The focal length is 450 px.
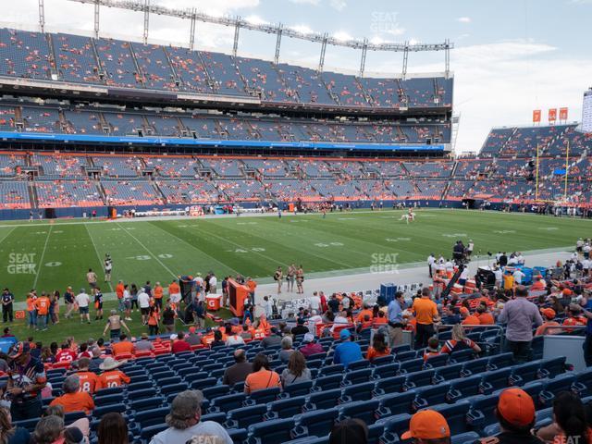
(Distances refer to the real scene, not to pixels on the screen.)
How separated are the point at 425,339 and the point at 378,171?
70901 millimetres

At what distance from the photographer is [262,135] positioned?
250 feet

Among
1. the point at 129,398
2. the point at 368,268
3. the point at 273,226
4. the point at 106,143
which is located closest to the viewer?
the point at 129,398

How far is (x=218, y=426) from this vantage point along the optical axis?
358cm

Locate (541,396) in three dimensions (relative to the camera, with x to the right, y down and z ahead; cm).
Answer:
(297, 211, 540)

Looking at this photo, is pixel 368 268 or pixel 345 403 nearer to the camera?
pixel 345 403

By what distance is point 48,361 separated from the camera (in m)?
11.5

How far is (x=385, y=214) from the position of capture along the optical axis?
56.8m

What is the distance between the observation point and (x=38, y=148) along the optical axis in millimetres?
61219

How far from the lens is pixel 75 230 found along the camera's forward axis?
3988 centimetres

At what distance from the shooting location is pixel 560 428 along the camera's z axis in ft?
11.2

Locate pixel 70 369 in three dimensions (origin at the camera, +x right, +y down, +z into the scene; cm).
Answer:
(-527, 345, 1045)

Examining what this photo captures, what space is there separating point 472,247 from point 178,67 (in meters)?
62.3

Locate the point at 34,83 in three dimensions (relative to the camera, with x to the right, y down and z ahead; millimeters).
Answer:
(-35675, -18879, 61031)

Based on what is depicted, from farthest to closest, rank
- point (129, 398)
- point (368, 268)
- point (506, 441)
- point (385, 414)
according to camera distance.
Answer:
point (368, 268)
point (129, 398)
point (385, 414)
point (506, 441)

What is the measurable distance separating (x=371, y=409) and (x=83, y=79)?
71189 mm

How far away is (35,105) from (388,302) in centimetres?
6521

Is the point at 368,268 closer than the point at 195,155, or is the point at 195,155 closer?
the point at 368,268

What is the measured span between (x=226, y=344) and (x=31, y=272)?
17964 mm

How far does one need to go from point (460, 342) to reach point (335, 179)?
6549 centimetres

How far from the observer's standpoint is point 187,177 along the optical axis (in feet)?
211

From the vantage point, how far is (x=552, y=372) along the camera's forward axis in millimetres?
6734

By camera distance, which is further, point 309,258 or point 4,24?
point 4,24
